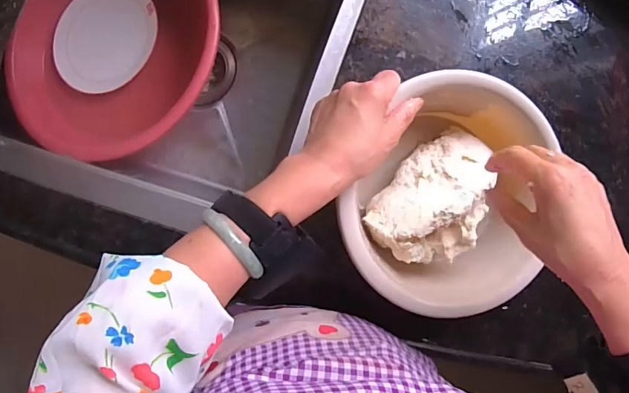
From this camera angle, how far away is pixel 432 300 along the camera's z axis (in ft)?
1.348

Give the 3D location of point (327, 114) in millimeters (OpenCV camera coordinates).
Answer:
(10, -69, 377)

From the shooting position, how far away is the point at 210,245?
31.3 cm

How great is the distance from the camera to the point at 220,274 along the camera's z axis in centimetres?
30.9

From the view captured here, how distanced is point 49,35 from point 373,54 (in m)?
0.508

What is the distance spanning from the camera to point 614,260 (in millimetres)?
253

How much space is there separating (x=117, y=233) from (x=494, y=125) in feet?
1.393

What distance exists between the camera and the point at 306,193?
0.338 metres

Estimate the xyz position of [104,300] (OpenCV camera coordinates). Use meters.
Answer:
(-0.135, 0.062, 0.261)

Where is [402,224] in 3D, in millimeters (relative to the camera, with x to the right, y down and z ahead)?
(83, 27, 425)

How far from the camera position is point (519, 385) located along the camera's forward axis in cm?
53.3

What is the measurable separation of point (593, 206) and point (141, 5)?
64.3 centimetres

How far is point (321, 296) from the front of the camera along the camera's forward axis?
0.537 metres

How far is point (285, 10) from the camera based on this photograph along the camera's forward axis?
2.242 ft

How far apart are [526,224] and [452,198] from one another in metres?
0.123

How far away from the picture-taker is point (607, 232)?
0.260 m

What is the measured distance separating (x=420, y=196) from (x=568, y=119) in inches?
10.18
